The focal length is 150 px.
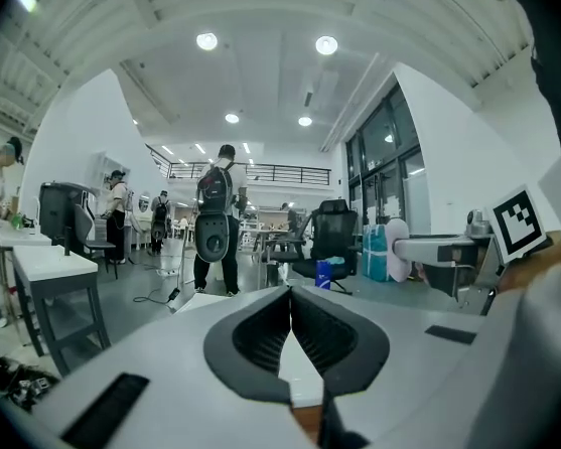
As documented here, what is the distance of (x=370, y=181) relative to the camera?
4002 millimetres

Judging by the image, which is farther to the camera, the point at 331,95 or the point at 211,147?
the point at 211,147

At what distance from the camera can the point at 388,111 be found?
2783 mm

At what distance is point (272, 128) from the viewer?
5.259 m

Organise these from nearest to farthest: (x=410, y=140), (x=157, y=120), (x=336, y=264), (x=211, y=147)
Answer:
(x=336, y=264), (x=410, y=140), (x=157, y=120), (x=211, y=147)

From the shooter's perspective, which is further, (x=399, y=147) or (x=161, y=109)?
(x=161, y=109)

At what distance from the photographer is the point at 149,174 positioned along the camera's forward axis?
10.132 feet

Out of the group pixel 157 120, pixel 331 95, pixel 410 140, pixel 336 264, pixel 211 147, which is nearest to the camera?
pixel 336 264

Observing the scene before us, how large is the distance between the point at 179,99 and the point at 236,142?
281.1cm

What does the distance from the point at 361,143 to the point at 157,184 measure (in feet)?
21.106

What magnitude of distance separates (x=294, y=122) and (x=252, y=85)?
6.705ft

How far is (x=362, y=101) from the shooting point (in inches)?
128.73

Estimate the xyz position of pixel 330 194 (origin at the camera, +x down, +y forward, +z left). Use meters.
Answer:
(-1.190, 5.864, -2.034)

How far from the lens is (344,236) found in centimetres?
149.0

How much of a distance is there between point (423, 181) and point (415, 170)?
35.4 cm

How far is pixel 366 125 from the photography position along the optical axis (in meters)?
3.953

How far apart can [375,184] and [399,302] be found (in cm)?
332.4

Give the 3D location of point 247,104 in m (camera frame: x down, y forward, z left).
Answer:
(-4.004, 4.167, 1.154)

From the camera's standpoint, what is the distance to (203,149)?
19.675 ft

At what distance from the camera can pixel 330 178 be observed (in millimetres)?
6067

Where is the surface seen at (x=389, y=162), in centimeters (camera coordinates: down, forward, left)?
(-148.1, 303.2, -265.6)

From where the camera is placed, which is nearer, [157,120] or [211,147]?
[157,120]

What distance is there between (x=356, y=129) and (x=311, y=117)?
162.1 centimetres
